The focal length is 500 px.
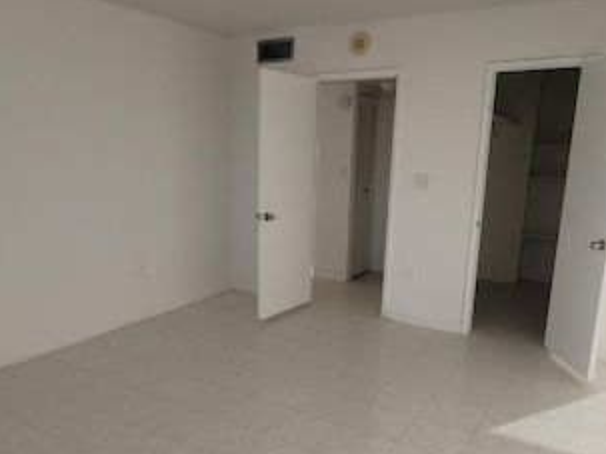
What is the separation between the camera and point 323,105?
5.75 metres

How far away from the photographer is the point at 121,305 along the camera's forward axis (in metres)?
4.06

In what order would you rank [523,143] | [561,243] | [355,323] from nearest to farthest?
[561,243] → [355,323] → [523,143]

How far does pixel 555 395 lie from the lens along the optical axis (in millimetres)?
3045

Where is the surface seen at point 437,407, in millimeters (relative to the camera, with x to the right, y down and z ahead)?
(769, 1046, 2851)

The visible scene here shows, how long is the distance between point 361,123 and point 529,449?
4.18m

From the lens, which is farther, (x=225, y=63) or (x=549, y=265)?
(x=549, y=265)

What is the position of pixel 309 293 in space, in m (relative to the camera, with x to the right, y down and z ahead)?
(0.05, 0.66, 4.86)

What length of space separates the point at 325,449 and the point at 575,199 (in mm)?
2407

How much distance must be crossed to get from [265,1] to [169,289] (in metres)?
2.49

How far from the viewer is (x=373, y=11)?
3.95 metres

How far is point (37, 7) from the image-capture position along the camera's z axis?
10.9 ft

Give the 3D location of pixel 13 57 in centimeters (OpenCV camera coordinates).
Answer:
(-182, -105, 321)

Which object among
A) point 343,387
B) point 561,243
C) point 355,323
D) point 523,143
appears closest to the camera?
point 343,387

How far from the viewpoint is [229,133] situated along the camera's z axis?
509 cm

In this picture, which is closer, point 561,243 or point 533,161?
point 561,243

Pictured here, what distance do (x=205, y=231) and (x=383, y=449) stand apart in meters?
3.01

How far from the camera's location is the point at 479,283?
5.84 metres

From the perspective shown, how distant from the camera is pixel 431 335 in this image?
4074 mm

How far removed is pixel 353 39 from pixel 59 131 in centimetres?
242

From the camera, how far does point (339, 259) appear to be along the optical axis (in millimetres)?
5924

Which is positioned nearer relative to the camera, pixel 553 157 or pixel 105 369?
pixel 105 369

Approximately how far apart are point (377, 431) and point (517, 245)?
12.7 ft
